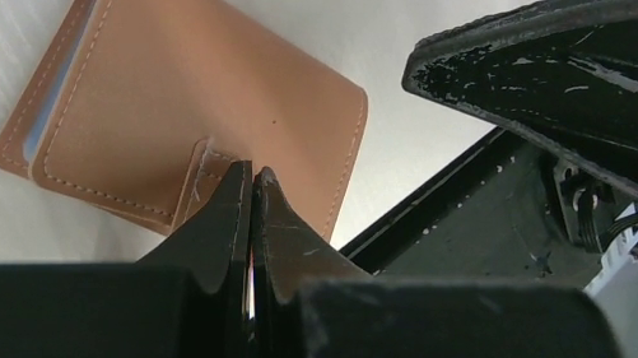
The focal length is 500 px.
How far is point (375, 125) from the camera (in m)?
0.215
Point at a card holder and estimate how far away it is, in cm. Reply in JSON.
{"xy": [157, 85], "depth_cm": 13.9}
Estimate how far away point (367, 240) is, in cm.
22.6
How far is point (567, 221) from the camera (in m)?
0.274
